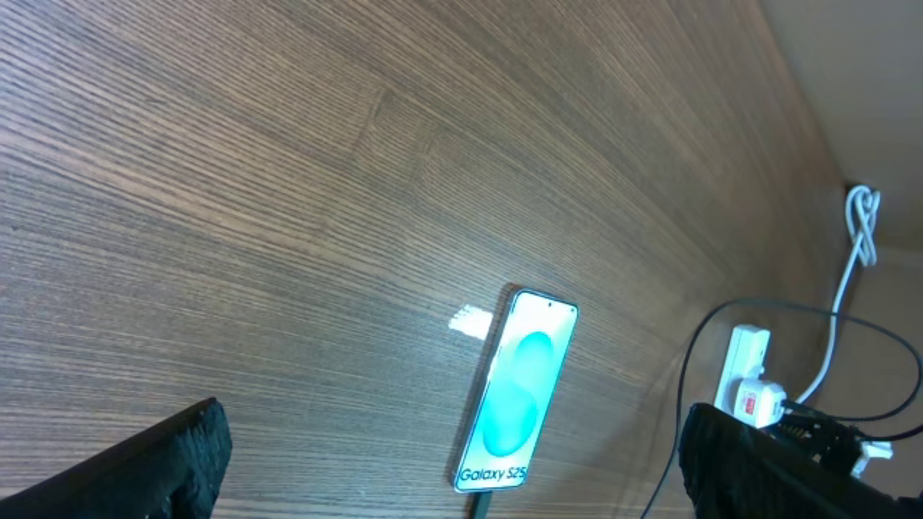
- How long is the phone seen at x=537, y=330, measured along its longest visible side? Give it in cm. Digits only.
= 14.6
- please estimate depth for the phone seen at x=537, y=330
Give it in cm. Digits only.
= 33.1
